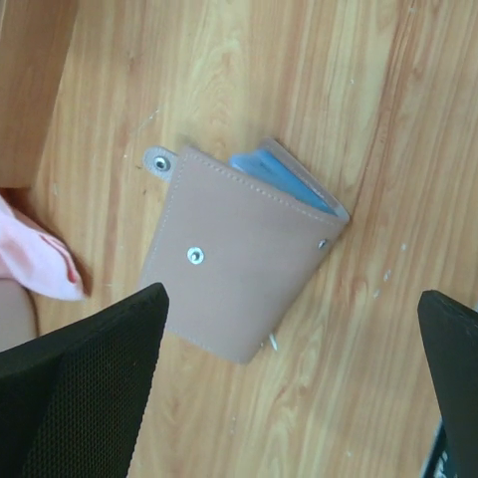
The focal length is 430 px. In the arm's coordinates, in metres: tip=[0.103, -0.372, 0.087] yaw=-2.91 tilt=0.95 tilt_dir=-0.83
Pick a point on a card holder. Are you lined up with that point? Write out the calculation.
Card holder: pixel (242, 244)
Where the gripper would land if lowered straight down: (381, 272)
Gap right in the picture ≈ -0.057 m
Gap up in the picture ≈ 0.011 m
Picture right, in the arm's axes = (cos(yaw), sin(yaw)) = (cos(-2.91), sin(-2.91)) = (-0.973, -0.230)
Picture up, in the arm's axes = (-sin(yaw), cos(yaw)) = (0.230, -0.973)
Move = gap right × picture right + gap up × picture up = -0.057 × (-0.973, -0.230) + 0.011 × (0.230, -0.973) = (0.058, 0.002) m
Goal = tip + move = (0.103, -0.372) + (0.058, 0.002) = (0.161, -0.370) m
Distance to move = √(0.058² + 0.002²) = 0.058 m
Lined up (within 0.02 m)? 0.058 ≥ 0.02, so no
